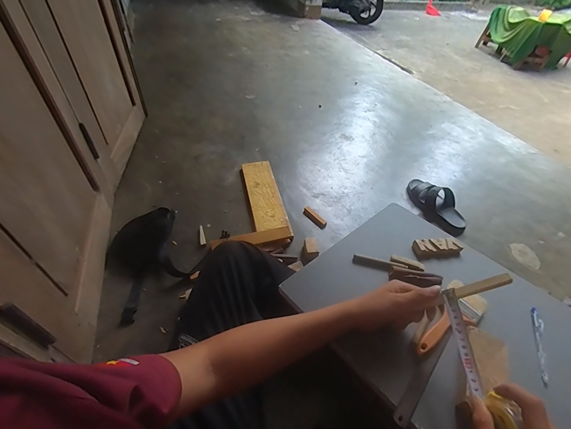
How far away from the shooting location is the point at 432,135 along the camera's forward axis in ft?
5.326

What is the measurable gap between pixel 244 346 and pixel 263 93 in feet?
5.636

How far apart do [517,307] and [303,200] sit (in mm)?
697

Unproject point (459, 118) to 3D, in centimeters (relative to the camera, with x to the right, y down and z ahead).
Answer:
(109.9, -60.4, 180.2)

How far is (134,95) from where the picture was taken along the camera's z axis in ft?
4.250

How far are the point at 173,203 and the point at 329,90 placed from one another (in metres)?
1.454

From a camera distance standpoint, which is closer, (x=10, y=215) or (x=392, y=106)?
(x=10, y=215)

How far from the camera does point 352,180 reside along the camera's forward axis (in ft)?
3.919

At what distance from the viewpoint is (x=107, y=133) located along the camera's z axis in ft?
3.424

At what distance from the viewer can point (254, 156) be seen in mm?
1256

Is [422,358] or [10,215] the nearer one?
[422,358]

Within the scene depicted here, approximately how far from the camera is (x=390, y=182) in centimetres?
122.2

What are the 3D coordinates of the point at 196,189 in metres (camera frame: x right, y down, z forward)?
(-0.341, -0.095, 1.088)

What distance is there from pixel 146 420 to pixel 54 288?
1.512 ft

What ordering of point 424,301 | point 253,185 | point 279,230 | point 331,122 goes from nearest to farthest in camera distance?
point 424,301 → point 279,230 → point 253,185 → point 331,122

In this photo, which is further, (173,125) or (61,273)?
(173,125)

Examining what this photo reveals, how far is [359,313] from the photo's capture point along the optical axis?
0.443 metres

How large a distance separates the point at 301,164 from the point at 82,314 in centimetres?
92.1

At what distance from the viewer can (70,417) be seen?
20.4 centimetres

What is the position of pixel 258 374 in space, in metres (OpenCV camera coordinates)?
(-0.038, 0.224, 0.400)

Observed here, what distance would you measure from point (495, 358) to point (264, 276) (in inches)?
17.11

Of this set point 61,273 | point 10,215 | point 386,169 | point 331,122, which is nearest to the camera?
point 10,215

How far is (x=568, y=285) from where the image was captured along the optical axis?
910 mm
